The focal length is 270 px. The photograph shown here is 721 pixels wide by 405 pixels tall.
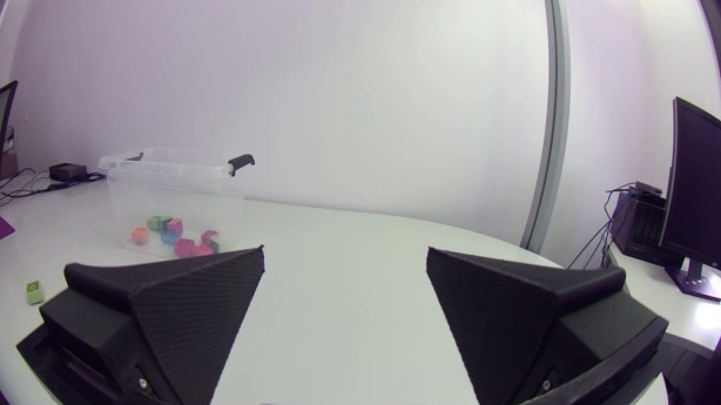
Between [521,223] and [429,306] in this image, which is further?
[521,223]

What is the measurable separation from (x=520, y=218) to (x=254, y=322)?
952 mm

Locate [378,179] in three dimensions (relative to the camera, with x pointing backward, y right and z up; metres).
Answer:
(-0.806, 0.055, 0.071)

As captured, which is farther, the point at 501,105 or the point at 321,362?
the point at 501,105

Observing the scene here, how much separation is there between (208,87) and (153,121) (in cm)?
25.9

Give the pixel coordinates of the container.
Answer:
(172, 198)

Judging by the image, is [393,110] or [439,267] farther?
[393,110]

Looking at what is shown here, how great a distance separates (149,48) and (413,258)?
107.6 cm

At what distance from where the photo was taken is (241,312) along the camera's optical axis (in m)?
0.08

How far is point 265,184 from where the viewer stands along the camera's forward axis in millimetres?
788

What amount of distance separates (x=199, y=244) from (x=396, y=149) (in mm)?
594

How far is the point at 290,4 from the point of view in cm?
61.8

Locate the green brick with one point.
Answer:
[33, 290]

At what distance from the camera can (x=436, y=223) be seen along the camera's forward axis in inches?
30.78

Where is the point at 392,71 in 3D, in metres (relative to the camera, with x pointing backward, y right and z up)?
(-0.707, 0.097, 0.381)

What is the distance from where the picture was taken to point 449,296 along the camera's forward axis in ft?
0.29

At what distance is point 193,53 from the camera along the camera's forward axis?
63.4 centimetres

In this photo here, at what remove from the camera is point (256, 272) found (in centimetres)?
9.4

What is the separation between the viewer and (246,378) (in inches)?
8.50
